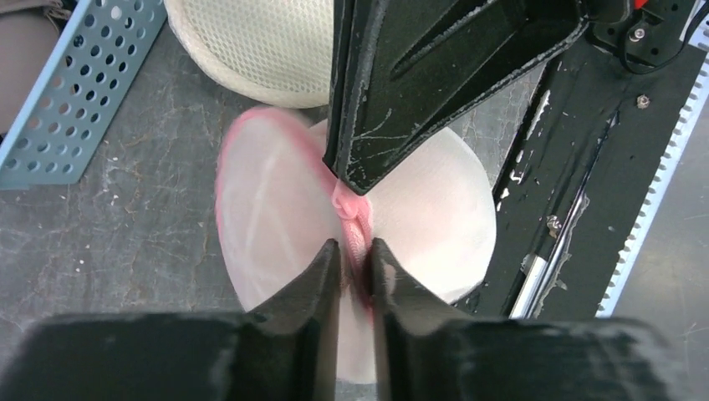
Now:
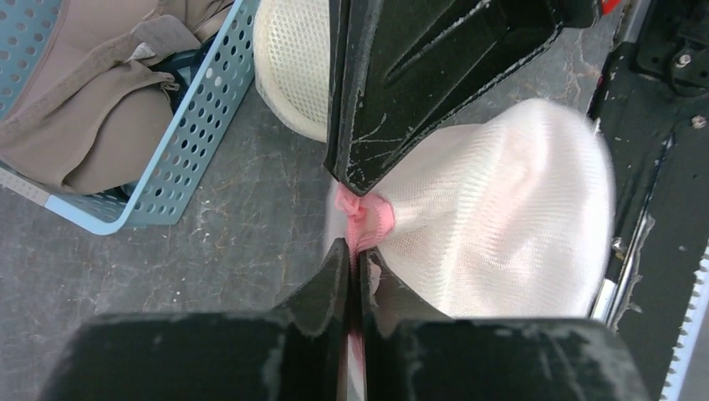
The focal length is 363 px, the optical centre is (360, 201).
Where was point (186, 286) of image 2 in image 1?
[91, 254]
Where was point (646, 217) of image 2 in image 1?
[582, 196]
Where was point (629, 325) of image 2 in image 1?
[554, 301]
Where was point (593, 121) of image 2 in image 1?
[543, 93]
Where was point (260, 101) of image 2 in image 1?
[177, 42]
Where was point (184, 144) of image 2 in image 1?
[74, 89]
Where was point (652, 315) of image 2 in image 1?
[575, 292]
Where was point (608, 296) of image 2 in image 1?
[538, 273]
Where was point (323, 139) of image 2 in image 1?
[248, 94]
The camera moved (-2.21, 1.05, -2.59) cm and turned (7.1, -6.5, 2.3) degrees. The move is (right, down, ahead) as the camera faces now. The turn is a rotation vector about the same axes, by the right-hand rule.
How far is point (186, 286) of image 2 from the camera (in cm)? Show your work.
In image 1: (91, 254)
Lens distortion: small
Without the rotation = (91, 254) rotated by (-7.1, 6.5, -2.3) degrees = (147, 305)
Disparity in x = 147 - 186 = -39 px
Pixels from centre = 147 - 360 = -213 px
Depth = (focal length * move right - pixels from centre * move ahead) / disparity = (363 * (-2.21) - (-213) * (-2.59)) / (-39) = (-802.23 - 551.67) / (-39) = -1353.9 / (-39) = 34.7 cm
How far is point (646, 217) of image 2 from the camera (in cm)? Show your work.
In image 1: (582, 196)
Lens distortion: small
Without the rotation = (582, 196) rotated by (-7.1, 6.5, -2.3) degrees = (645, 232)
Disparity in y = 232 - 217 = 15 px
Pixels from centre = 232 - 201 = 31 px
Depth = (focal length * move down - pixels from centre * move ahead) / disparity = (363 * 1.05 - 31 * (-2.59)) / 15 = (381.15 - (-80.29)) / 15 = 461.44 / 15 = 30.8 cm
